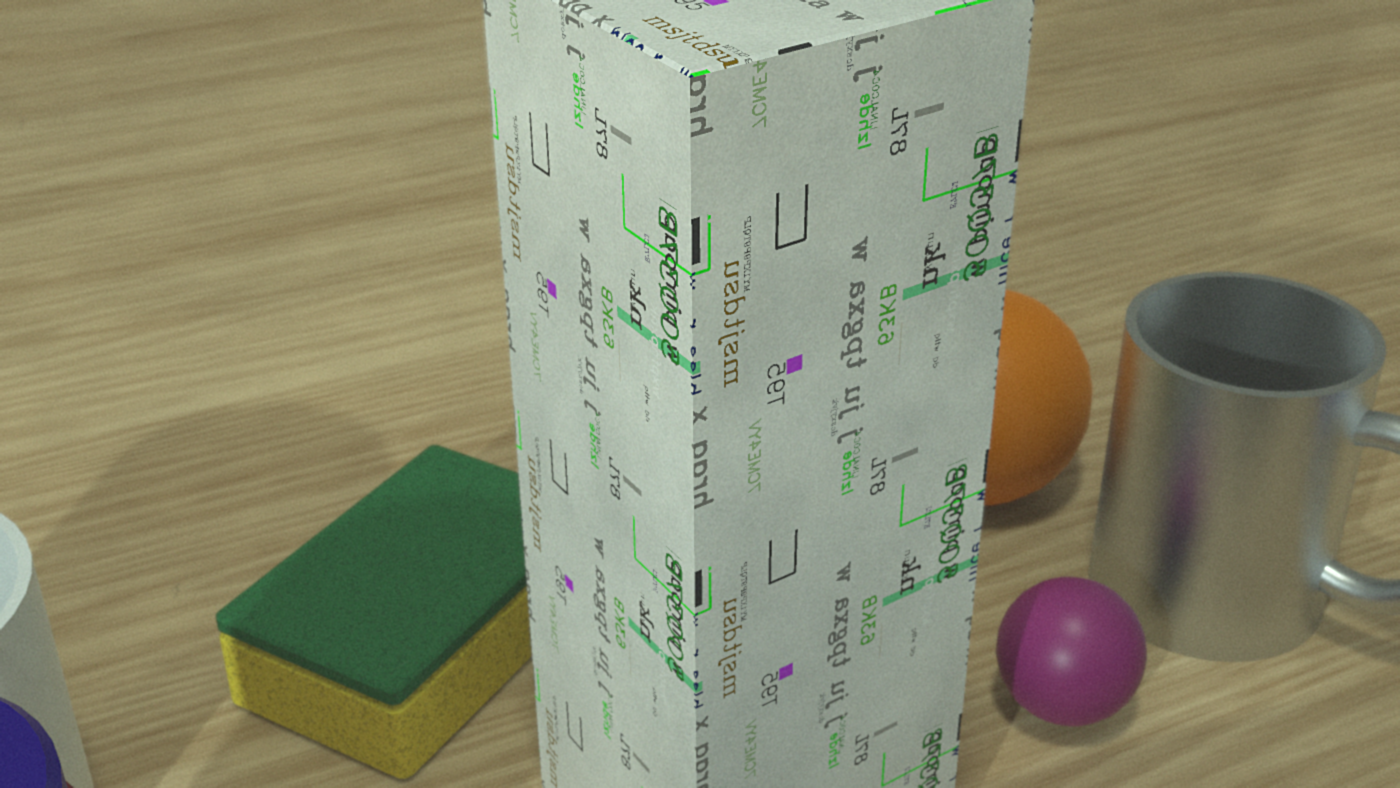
> does the ball seen at 1071,651 exceed 8 inches in distance from the camera
Yep.
> Which object, the sponge seen at 390,615 or the spot at pixel 606,427, has more distance to the camera?
It's the sponge seen at 390,615.
> Depth reading at the spot at pixel 81,709?
Its depth is about 18.6 inches.
> Next: the spot at pixel 736,625 or the spot at pixel 1371,264, which is closer to the camera?
the spot at pixel 736,625
> What's the distance to the spot at pixel 981,773 from the camera position?
About 17.7 inches.
> Let me know the depth of the spot at pixel 803,612.
13.8 inches or so.
> What distance is the spot at pixel 507,453 from the camera at?
22.7 inches.
